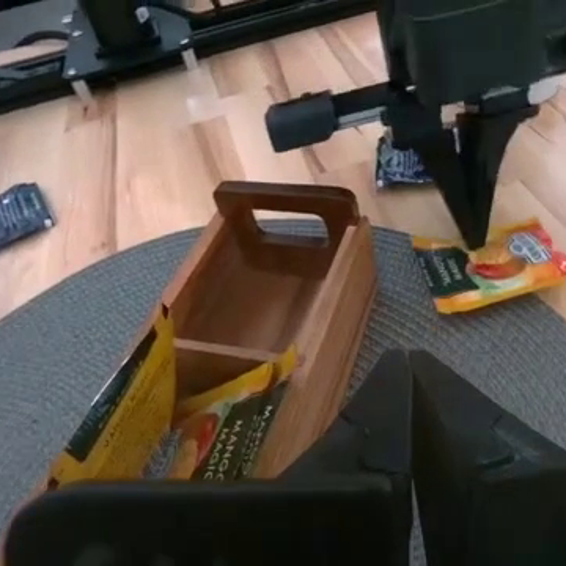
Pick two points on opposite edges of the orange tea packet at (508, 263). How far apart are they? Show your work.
Real span ≈ 7.2 cm
Edges: (424, 277), (565, 254)
Apparent span = √((565 - 424)² + (277 - 254)²) = 143 px
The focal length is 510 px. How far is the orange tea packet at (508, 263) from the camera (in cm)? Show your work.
Depth = focal length × real span / apparent span = 510 × 7.2 / 143 = 25.7 cm
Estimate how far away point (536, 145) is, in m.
0.342
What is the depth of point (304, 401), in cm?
18.5
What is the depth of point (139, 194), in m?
0.366
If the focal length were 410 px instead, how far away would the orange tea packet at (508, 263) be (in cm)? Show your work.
Depth = focal length × real span / apparent span = 410 × 7.2 / 143 = 20.6 cm
